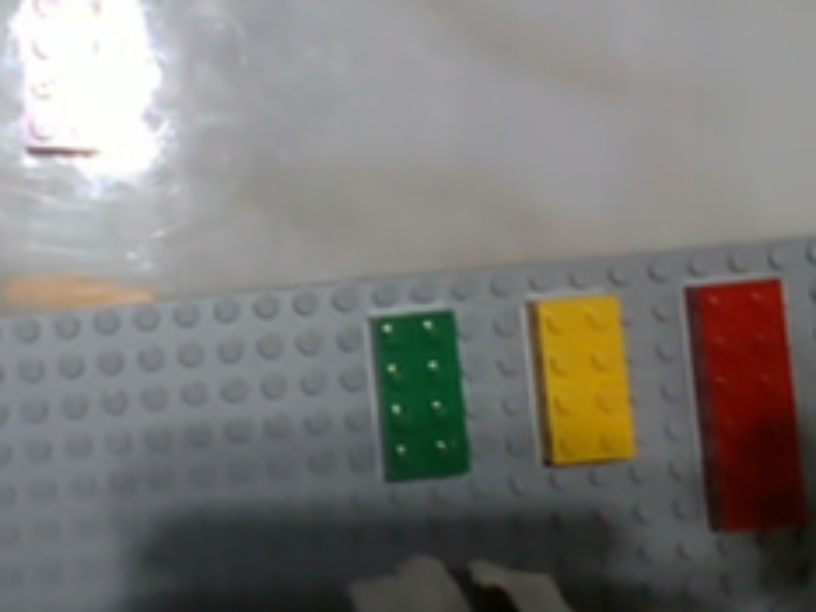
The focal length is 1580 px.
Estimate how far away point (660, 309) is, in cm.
31.8
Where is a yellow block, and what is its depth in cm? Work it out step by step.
Pixel: (579, 323)
Edge pixels: (576, 298), (593, 458)
Apparent size = sqrt((593 - 576)^2 + (458 - 298)^2) = 161 px
Actual size ≈ 3.2 cm
Depth = focal length * actual size / apparent size = 1580 * 3.2 / 161 = 31.4 cm
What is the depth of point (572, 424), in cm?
31.3
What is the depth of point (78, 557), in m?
0.312
